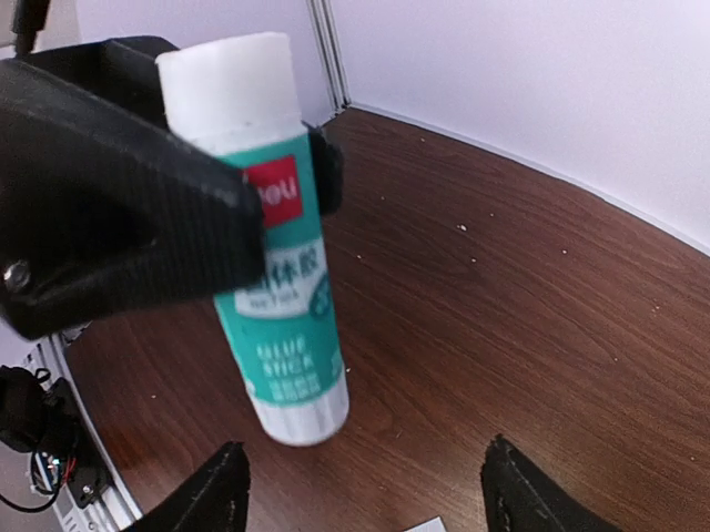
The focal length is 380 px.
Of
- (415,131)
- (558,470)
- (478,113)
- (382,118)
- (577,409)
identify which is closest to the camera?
(558,470)

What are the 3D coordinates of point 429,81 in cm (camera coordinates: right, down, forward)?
(12.0, -31.5, 59.2)

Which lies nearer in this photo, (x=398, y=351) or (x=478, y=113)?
(x=398, y=351)

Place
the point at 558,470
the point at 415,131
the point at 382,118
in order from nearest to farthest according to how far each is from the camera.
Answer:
the point at 558,470, the point at 415,131, the point at 382,118

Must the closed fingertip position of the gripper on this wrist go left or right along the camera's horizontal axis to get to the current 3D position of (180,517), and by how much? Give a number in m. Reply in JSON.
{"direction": "left", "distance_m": 0.037}

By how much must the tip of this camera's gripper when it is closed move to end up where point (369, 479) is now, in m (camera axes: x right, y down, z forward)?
(0.007, 0.149, 0.223)

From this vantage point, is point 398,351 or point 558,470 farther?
point 398,351

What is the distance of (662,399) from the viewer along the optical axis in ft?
0.975

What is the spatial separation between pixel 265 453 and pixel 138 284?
0.352m

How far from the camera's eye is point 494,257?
0.447m

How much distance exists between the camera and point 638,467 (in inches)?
10.40

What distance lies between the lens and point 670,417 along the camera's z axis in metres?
0.283

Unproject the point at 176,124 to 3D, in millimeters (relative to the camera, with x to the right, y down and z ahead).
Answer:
(-27, -20, 48)

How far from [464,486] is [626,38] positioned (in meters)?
0.537

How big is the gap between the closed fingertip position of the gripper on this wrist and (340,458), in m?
0.276

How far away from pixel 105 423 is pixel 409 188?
53.8 cm

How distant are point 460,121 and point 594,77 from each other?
0.255m

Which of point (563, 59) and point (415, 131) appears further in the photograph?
point (415, 131)

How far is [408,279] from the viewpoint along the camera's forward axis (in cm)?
44.7

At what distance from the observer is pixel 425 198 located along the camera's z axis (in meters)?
0.529

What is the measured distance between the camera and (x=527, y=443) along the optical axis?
309 mm

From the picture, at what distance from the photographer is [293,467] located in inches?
13.05

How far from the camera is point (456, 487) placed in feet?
0.976

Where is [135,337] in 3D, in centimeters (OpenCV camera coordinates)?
(-31.4, 10.3, 45.6)

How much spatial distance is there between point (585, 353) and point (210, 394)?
42.2 centimetres

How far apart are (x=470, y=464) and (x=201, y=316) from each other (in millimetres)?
368

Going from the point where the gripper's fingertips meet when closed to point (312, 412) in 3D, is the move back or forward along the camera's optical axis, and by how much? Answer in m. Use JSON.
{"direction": "back", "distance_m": 0.018}
